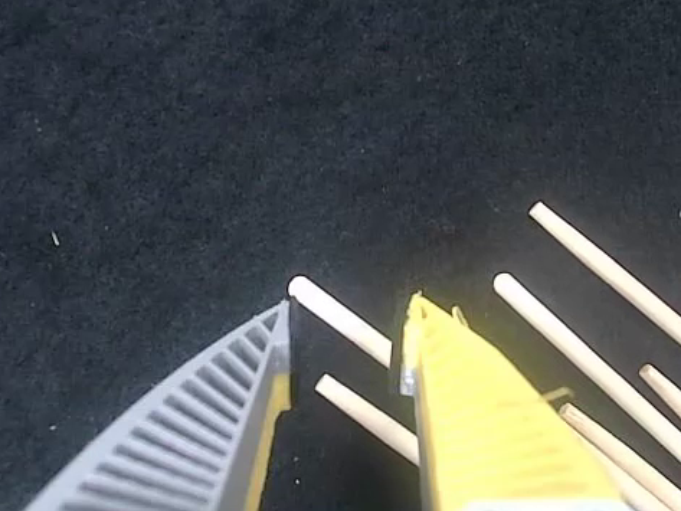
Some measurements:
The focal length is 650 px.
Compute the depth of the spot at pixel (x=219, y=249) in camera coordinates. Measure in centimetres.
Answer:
16.4 centimetres
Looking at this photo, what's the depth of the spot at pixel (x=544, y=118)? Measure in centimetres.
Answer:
17.9 centimetres
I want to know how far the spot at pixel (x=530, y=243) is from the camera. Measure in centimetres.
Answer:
17.3 centimetres
